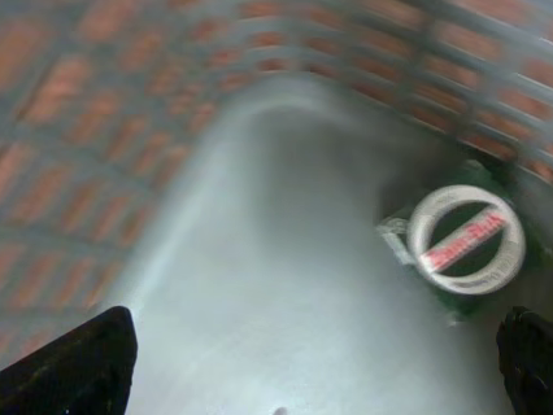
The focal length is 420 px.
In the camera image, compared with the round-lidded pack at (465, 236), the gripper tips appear lower.
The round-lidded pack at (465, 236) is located 160 mm from the end effector's fingertips.
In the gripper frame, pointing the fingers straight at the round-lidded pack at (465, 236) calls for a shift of 84 mm to the right and 56 mm down.
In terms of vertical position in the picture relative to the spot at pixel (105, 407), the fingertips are further up.
